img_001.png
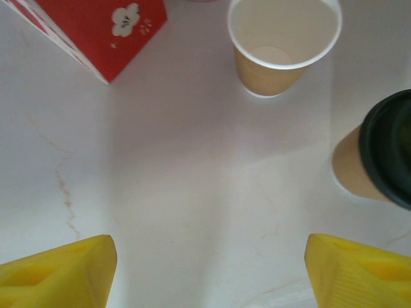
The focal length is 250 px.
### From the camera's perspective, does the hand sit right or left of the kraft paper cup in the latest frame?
left

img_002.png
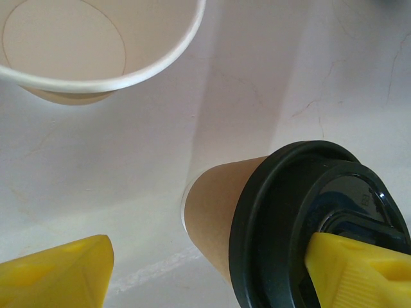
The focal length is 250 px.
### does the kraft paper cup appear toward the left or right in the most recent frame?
left

